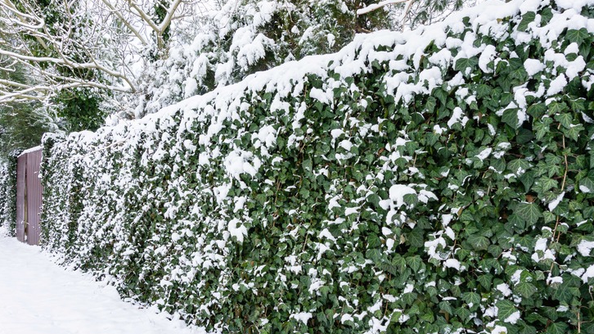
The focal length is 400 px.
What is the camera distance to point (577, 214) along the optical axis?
1.54 m

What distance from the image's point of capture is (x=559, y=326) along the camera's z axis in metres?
1.59

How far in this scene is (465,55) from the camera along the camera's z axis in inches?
74.0

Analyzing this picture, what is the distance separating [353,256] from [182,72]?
19.9 feet

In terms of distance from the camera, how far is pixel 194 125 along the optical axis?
3.93 m

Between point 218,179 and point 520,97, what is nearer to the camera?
point 520,97

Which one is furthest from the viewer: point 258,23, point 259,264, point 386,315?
point 258,23

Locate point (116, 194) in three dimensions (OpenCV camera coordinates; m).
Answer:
(-2.50, 0.38, 5.57)

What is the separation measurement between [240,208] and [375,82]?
1526 mm

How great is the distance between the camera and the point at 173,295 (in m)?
4.28

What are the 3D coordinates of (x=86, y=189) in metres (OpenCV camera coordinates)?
(-3.49, 0.38, 6.66)

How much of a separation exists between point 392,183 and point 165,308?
325cm

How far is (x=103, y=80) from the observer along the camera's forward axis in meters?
10.8

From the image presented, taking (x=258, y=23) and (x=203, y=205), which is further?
(x=258, y=23)

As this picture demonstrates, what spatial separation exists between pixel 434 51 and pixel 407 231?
0.93 metres

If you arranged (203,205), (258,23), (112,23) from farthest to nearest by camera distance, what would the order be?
(112,23), (258,23), (203,205)

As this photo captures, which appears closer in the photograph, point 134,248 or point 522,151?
point 522,151

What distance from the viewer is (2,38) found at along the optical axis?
37.9 ft

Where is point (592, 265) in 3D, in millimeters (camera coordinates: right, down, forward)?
(1139, 380, 1505)

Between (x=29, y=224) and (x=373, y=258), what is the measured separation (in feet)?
35.5

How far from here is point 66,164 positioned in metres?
7.62

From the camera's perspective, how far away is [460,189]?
1884 millimetres

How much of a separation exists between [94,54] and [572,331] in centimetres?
1144
